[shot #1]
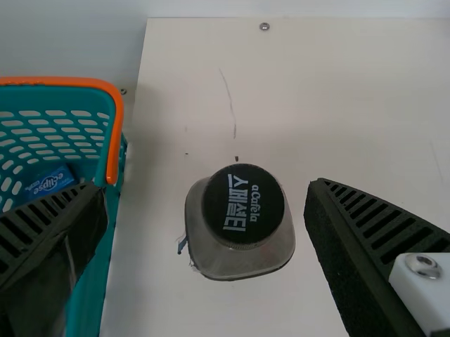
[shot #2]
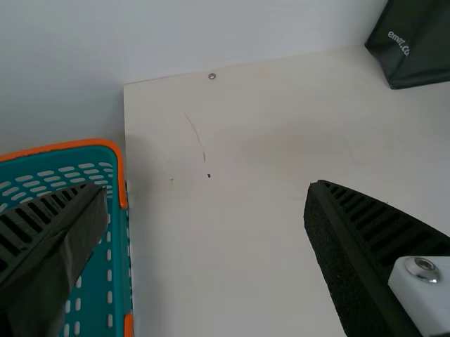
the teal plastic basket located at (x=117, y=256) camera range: 12 inches
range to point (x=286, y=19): 18 inches
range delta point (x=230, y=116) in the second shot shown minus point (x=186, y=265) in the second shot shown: 4 inches
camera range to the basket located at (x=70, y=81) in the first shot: 12 inches
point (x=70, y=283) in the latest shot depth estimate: 3 inches
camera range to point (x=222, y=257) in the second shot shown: 15 inches
